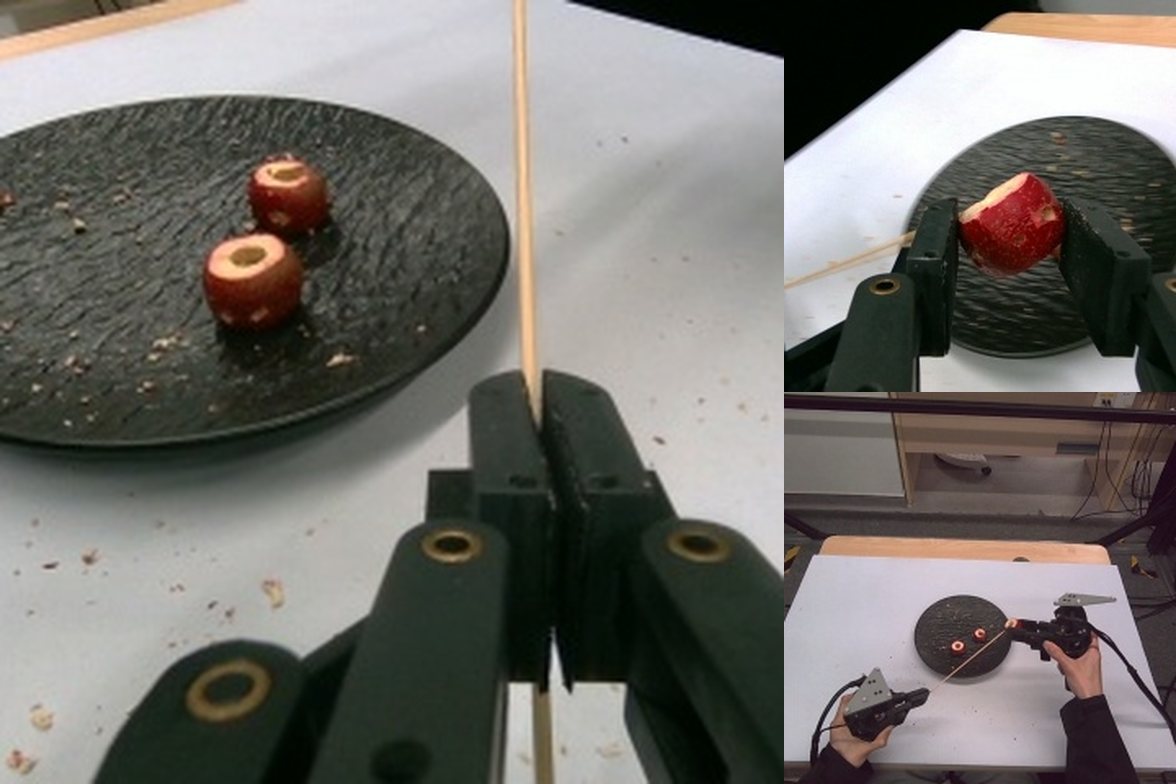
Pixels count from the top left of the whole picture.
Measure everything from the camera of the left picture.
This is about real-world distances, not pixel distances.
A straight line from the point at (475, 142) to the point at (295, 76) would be 12.1 centimeters long.
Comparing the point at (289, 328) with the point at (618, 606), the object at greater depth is the point at (289, 328).
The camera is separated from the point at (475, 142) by 34.6 centimeters.
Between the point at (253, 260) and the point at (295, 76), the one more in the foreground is the point at (253, 260).
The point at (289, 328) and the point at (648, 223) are 16.5 centimeters apart.
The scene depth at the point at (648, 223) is 29.3 centimeters.
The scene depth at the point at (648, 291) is 25.7 centimeters.
